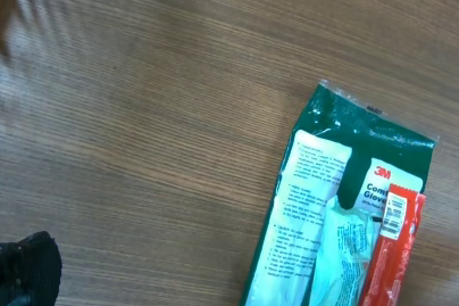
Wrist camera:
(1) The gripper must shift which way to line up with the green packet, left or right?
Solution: right
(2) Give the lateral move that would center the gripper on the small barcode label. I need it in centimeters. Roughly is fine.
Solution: 10 cm to the right
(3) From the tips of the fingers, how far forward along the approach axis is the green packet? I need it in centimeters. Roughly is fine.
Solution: 20 cm
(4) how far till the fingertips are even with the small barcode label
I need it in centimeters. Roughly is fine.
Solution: 15 cm
